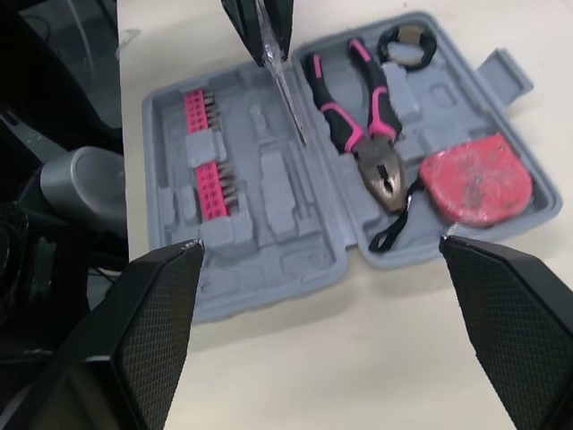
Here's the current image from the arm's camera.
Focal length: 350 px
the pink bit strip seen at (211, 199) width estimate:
1.7 cm
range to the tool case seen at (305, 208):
22.9 cm
